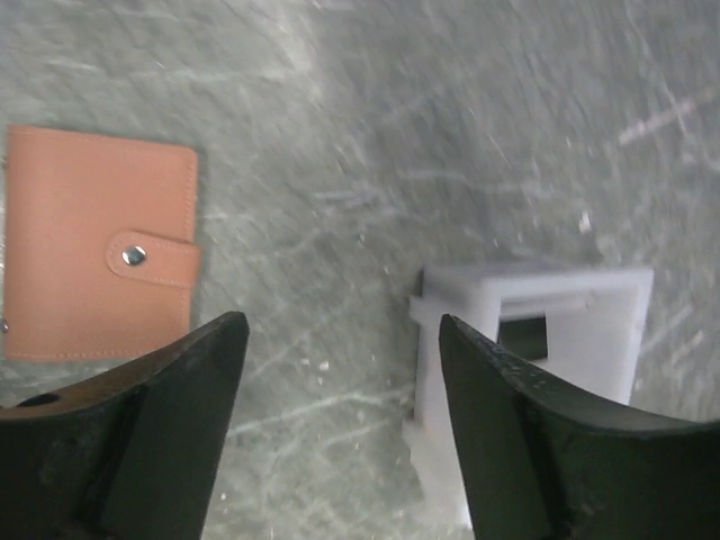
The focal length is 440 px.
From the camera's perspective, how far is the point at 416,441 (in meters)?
0.293

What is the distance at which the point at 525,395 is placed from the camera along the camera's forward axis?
0.086m

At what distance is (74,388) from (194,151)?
0.531 ft

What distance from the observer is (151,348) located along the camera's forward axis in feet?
0.726

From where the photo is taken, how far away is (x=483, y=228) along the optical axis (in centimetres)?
29.8

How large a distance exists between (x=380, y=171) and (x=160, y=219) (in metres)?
0.125

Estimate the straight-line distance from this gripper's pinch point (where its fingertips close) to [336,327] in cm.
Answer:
12.7

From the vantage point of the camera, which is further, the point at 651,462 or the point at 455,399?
the point at 455,399

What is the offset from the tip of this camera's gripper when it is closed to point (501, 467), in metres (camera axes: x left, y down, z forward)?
(-0.032, 0.026, -0.048)

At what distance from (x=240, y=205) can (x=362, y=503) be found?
22.5 centimetres

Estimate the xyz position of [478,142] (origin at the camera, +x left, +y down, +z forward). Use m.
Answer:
(-0.077, -0.084, 0.282)

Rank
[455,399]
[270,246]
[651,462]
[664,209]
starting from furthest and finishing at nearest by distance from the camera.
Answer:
[664,209]
[270,246]
[455,399]
[651,462]

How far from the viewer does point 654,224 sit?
36.0 centimetres

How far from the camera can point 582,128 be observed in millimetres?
310

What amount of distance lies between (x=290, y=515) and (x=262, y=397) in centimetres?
9.2

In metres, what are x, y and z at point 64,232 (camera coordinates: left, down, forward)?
(0.131, -0.018, 0.194)

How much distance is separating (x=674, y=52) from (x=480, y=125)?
0.180 meters

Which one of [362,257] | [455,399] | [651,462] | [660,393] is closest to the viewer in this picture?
[651,462]

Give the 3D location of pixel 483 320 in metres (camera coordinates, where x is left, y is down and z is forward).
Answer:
(-0.061, 0.023, 0.216)

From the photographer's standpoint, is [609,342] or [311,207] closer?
[311,207]

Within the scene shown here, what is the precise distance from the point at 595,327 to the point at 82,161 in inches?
11.70

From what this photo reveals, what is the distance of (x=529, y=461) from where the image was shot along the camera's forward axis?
8.5 centimetres

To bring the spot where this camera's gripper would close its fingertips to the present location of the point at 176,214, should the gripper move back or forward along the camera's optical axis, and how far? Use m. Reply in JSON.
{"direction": "forward", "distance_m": 0.061}

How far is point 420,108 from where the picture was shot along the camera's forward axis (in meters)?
0.262

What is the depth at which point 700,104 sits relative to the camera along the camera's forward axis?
348 millimetres

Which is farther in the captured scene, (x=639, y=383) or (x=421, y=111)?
(x=639, y=383)

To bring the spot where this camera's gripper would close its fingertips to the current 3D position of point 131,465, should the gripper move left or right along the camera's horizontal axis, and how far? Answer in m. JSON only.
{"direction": "left", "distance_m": 0.046}
